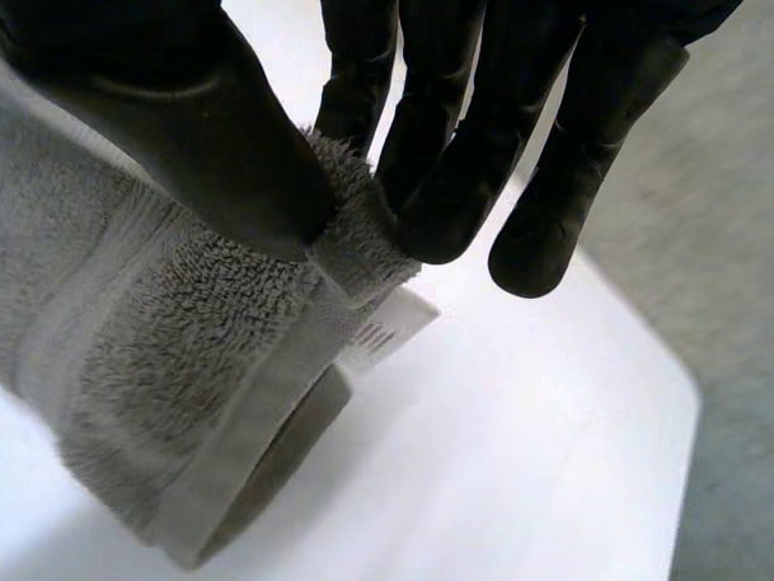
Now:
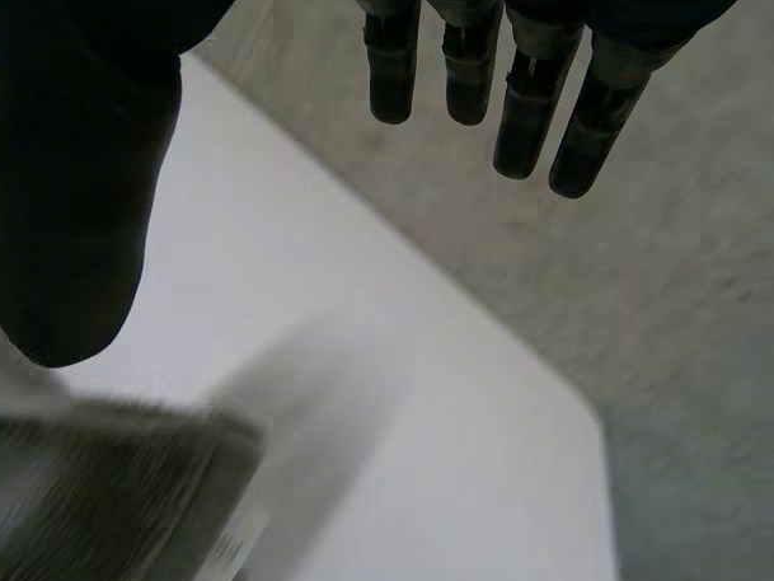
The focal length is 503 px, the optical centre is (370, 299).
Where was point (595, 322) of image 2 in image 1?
[713, 299]
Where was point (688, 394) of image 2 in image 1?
out of view
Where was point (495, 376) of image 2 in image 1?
[595, 337]
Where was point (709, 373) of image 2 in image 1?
out of view
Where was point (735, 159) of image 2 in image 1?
out of view
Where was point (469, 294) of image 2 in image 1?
[586, 254]
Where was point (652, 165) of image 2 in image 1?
out of view
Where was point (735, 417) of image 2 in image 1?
out of view
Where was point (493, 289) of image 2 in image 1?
[611, 252]
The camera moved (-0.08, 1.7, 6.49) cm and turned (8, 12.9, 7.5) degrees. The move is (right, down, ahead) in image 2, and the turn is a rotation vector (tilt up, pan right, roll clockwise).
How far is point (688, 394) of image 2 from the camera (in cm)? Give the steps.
In image 1: out of view, so can't triangulate
Depth by eye ≈ 59.7 cm
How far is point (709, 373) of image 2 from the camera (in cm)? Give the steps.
In image 1: out of view, so can't triangulate
Depth by eye ≈ 58.0 cm
